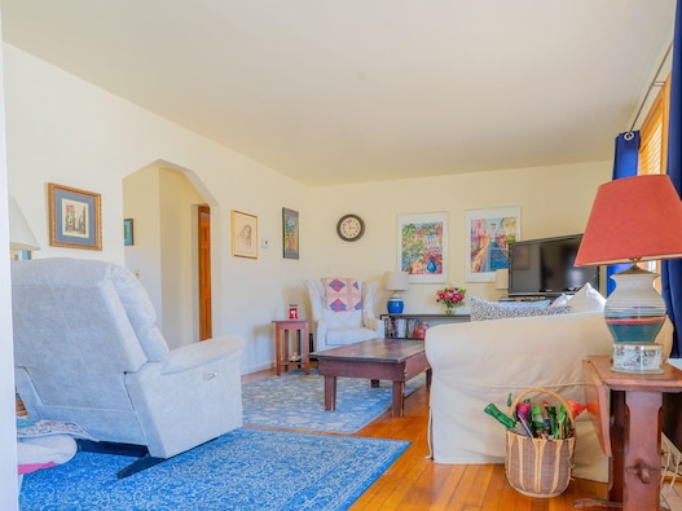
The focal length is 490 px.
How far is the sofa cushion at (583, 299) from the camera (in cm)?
272.8
